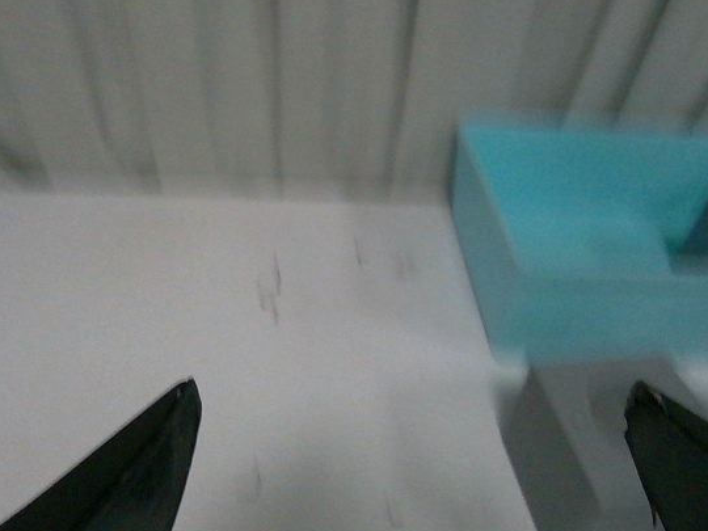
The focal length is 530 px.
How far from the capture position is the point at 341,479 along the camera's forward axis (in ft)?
1.092

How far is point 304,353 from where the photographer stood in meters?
0.412

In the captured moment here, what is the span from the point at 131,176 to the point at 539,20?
0.443m

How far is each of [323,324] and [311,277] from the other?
0.196 feet

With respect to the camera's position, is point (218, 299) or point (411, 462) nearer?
point (411, 462)

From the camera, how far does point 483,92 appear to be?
0.506 m

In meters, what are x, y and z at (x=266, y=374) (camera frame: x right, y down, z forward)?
(-0.066, 0.082, 0.394)

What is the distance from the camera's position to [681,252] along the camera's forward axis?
511 millimetres

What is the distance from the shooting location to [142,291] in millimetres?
455

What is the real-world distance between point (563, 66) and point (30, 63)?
0.498 metres

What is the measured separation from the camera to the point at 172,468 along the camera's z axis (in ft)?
0.285

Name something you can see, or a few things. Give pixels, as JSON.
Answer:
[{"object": "box", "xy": [564, 281]}]

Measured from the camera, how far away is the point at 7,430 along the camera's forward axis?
34.9cm

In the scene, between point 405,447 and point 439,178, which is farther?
point 439,178

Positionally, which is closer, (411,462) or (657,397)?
(657,397)

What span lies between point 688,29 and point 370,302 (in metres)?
0.380

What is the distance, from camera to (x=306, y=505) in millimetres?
319

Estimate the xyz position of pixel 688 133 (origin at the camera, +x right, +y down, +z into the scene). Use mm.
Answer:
(344, -136, 535)
